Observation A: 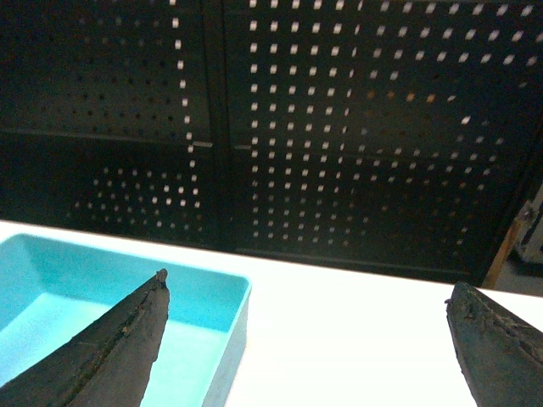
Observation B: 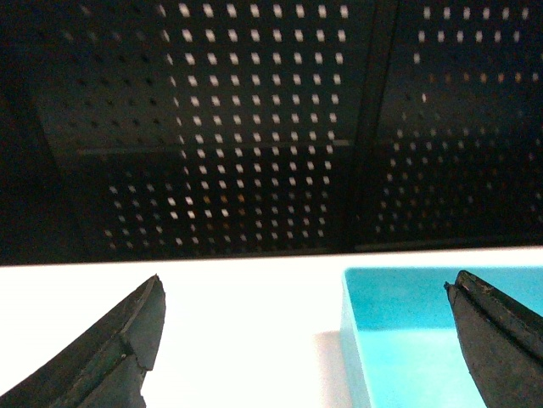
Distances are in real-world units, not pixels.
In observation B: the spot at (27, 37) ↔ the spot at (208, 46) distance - 28.2 cm
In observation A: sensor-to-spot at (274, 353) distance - 39.2 cm
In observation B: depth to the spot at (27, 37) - 54.5 cm
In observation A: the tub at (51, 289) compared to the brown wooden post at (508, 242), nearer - the tub
